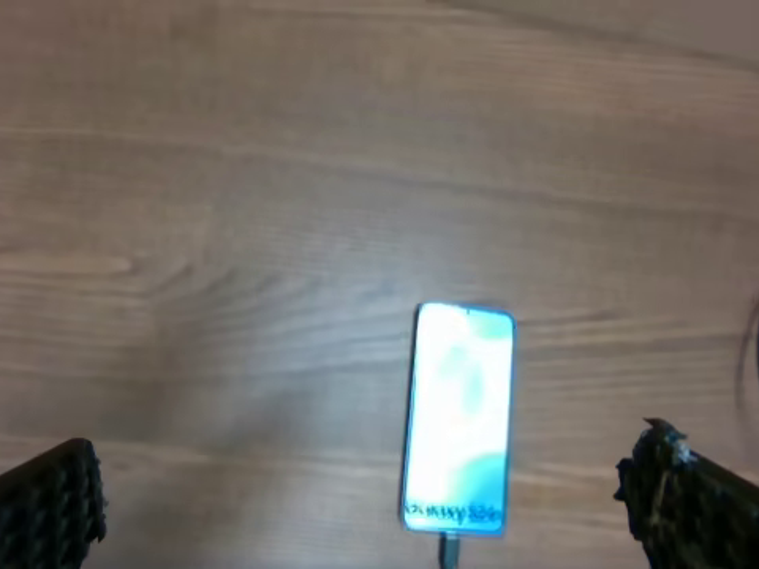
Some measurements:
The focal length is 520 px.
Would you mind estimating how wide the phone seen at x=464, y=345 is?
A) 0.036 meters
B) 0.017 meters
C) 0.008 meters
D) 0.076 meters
D

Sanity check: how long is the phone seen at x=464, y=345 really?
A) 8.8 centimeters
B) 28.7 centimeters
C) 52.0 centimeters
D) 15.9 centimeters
D

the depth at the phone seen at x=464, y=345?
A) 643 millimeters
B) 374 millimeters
B

